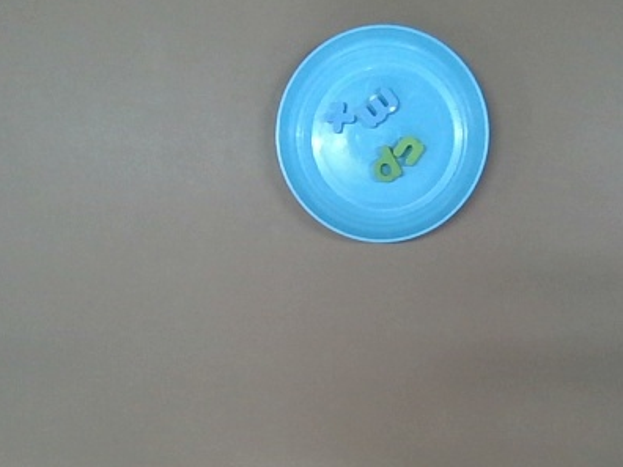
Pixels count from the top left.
- Would a 0.32 metres slot accommodate the blue plate widthwise?
- Yes
